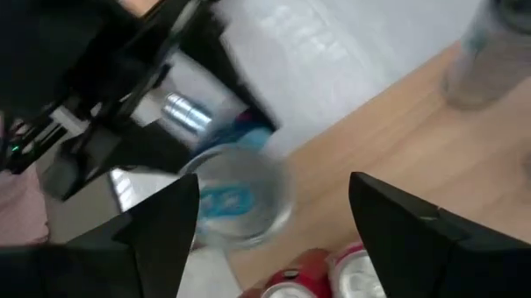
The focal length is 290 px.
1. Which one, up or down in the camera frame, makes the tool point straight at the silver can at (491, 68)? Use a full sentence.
In the wrist camera frame, the gripper points at the silver can at (491, 68) by going up.
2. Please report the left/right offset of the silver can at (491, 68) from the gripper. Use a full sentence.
For the fingers to line up with the silver can at (491, 68), the hand should shift 0.165 meters right.
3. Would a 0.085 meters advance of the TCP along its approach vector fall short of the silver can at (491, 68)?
Yes.
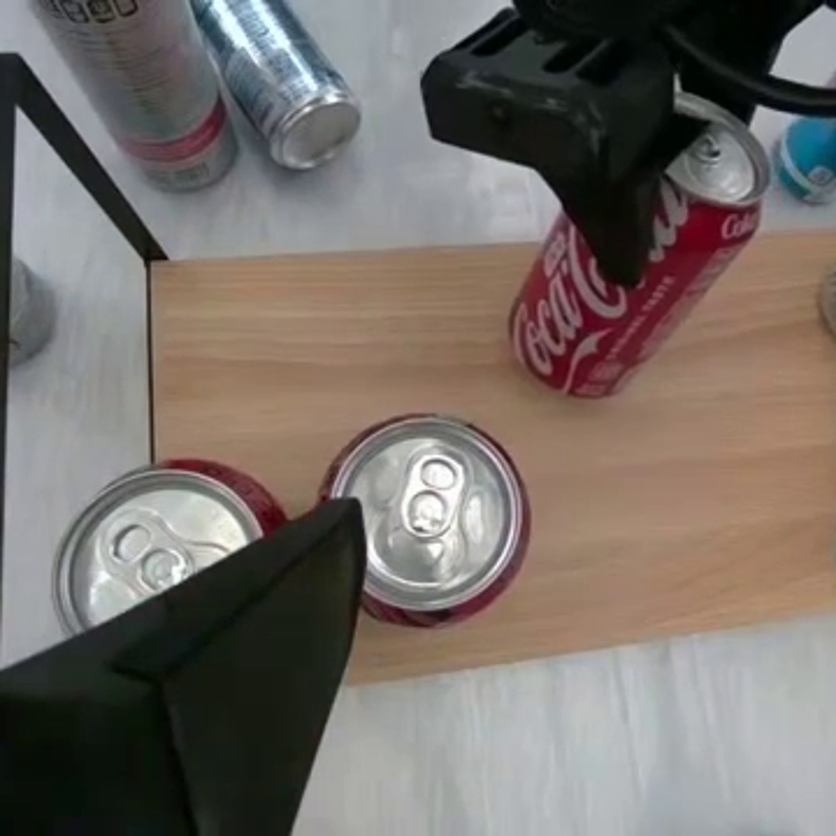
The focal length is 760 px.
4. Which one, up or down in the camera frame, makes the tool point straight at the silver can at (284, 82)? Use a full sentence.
In the wrist camera frame, the gripper points at the silver can at (284, 82) by going up.
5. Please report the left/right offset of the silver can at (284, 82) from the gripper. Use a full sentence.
For the fingers to line up with the silver can at (284, 82), the hand should shift 0.129 meters left.
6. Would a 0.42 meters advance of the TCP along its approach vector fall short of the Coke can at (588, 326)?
No.
